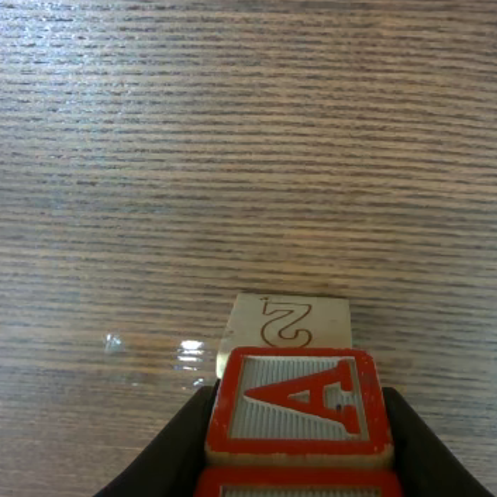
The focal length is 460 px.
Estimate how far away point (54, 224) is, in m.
0.122
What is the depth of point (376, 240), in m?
0.119
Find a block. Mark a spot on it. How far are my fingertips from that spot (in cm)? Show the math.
Where the fingertips would meet: at (300, 409), depth: about 9.5 cm
Block: at (300, 413), depth: about 7.7 cm
Forward = object depth - fingertip depth = 7.7 - 9.5 = -1.8 cm
Right of the fingertips: about 0.0 cm
Down from the fingertips: about -0.6 cm
Straight-line distance = sqrt(forward^2 + right^2 + down^2) = sqrt((-1.8)^2 + 0.0^2 + (-0.6)^2) = 1.9 cm
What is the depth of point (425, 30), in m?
0.100
